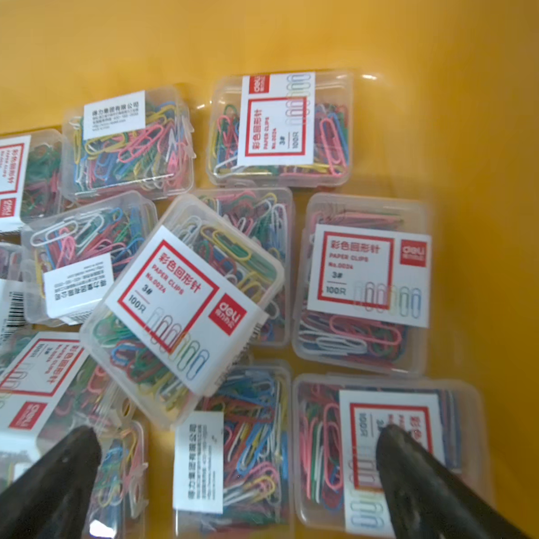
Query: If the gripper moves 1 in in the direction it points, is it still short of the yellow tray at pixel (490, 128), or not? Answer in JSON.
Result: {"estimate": true}
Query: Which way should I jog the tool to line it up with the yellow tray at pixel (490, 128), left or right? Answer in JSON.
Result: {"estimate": "right"}
